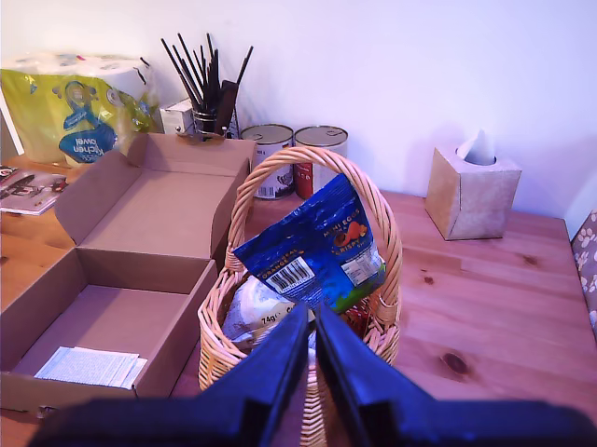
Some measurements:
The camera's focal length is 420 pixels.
<question>Can you tell me whether the spot seen at (89, 366) or the tissue box seen at (471, 191) is closer to the camera?</question>
<answer>the spot seen at (89, 366)</answer>
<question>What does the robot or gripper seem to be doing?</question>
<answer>It seems to be picking up a snack packet from the basket or placing it there, though the direction isn't clear.</answer>
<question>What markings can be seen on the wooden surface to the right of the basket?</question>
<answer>The wood has dark knots scattered across it.</answer>
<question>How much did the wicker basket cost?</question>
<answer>The photo doesn't show a price for the basket, so I can't tell.</answer>
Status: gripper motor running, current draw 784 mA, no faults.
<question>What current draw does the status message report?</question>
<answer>The reported current draw is 784 mA.</answer>
<question>camera distance: point (185, 177) less than the basket seen at (219, 345)? Return a boolean.</question>
<answer>false</answer>
